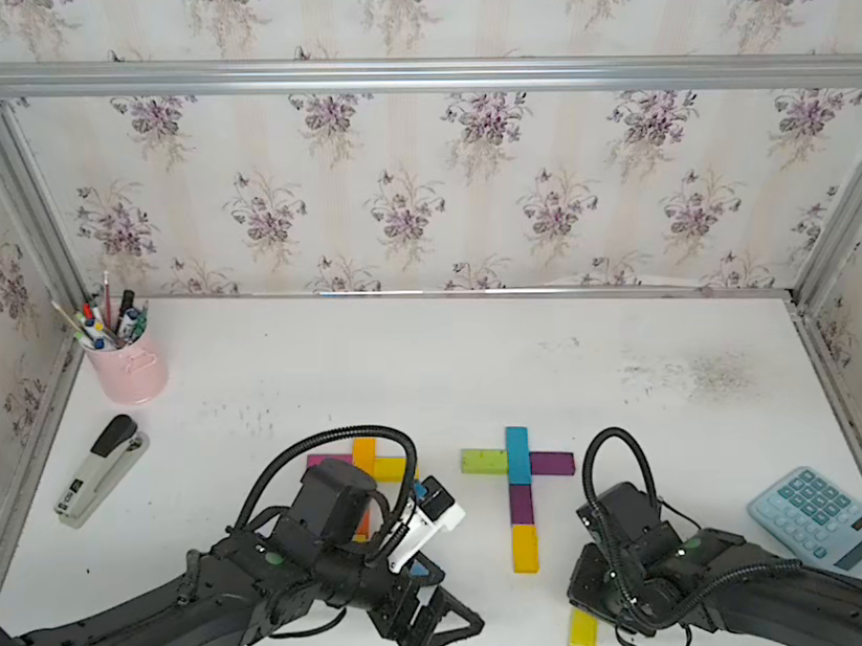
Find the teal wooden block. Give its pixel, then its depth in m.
(516, 440), 1.057 m
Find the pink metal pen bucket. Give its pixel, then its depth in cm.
(137, 372), 104.7 cm
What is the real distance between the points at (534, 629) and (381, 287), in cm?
61.1
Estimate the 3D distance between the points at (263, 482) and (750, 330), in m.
0.880
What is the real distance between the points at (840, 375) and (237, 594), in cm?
102.5
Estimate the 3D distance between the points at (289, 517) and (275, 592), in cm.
8.3
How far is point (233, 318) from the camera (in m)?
1.263
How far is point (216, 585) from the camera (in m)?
0.580
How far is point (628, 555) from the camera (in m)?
0.706
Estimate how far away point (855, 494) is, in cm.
101.0
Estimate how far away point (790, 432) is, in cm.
107.2
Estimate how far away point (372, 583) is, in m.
0.716
